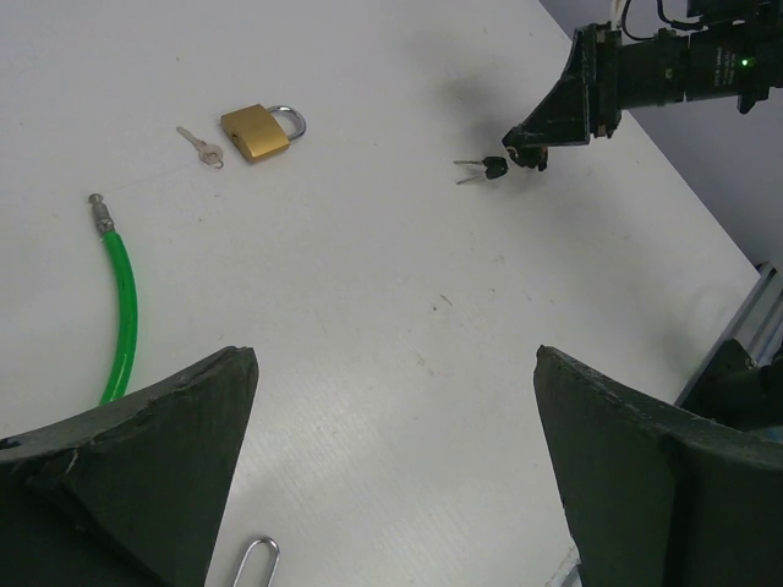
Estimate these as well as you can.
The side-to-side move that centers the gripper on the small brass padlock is 12.5 cm to the left.
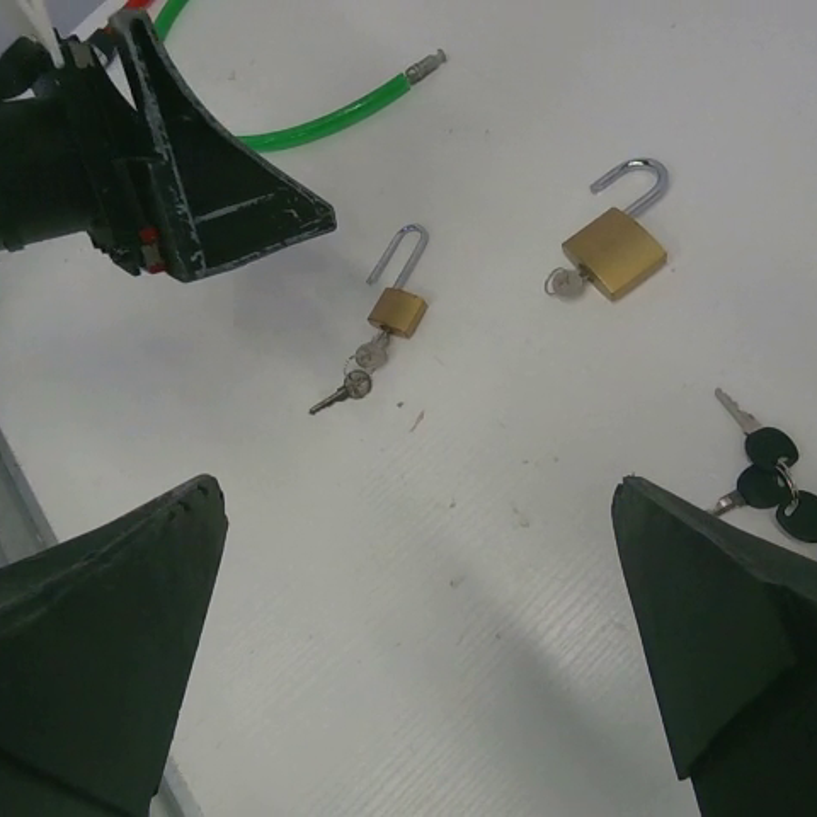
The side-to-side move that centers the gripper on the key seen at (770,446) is 17.2 cm to the right.
